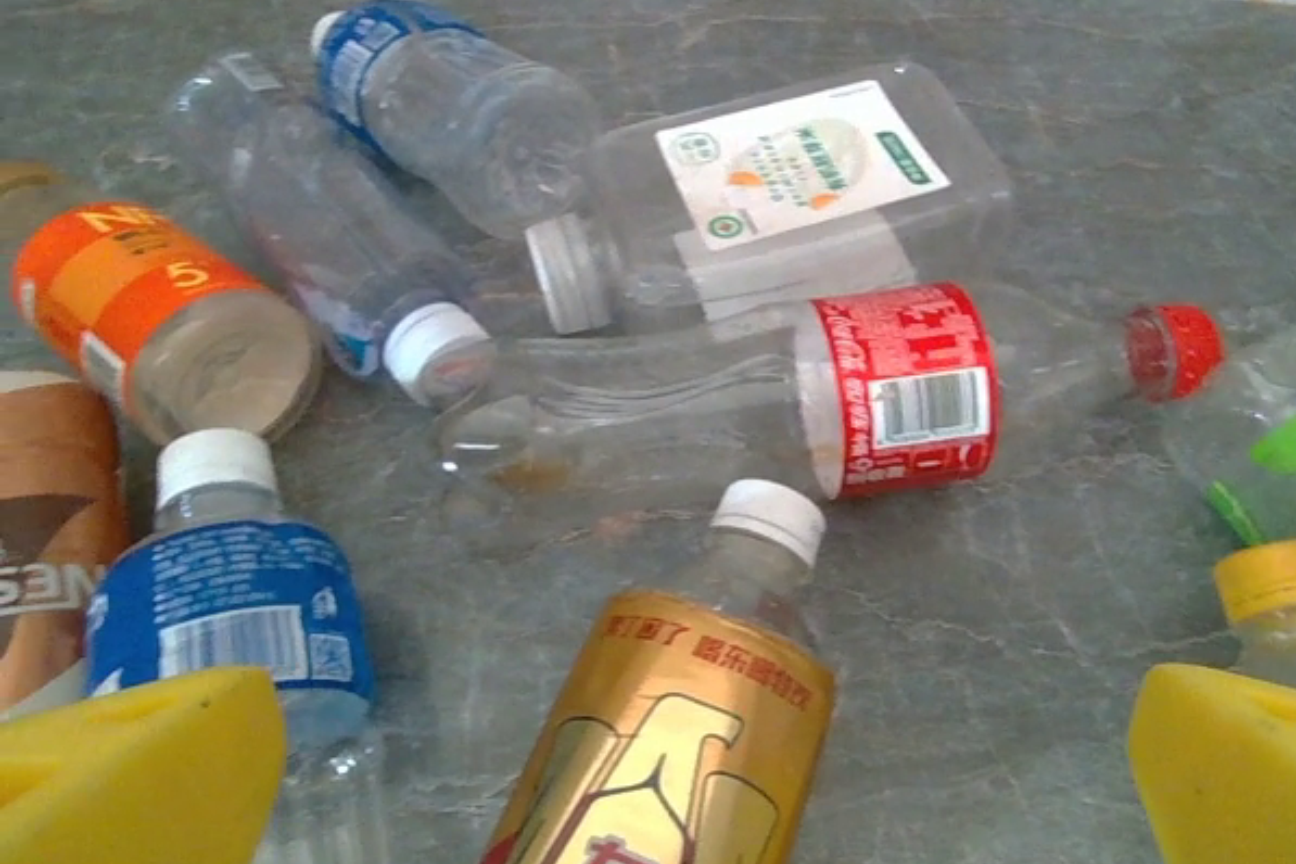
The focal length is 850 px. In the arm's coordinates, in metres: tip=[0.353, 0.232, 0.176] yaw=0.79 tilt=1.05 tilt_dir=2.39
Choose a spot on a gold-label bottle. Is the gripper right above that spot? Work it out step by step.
Gold-label bottle: at (639, 836)
Spot straight below the gripper: (725, 823)
Offset right in the image ≈ -0.017 m
Offset up in the image ≈ -0.003 m
Image right, in the arm's axes = (cos(yaw), sin(yaw)) = (cos(0.79), sin(0.79)) = (0.704, 0.710)
Image up, in the arm's axes = (-sin(yaw), cos(yaw)) = (-0.710, 0.704)
Move = offset right * image right + offset up * image up = -0.017 * (0.704, 0.710) + (-0.003) * (-0.710, 0.704) = (-0.010, -0.014) m
New position = tip + move = (0.353, 0.232) + (-0.010, -0.014) = (0.343, 0.218) m
Distance to move = sqrt((-0.010)^2 + (-0.014)^2) = 0.017 m
Lined up (within 0.02 m)? 0.017 < 0.02, so yes
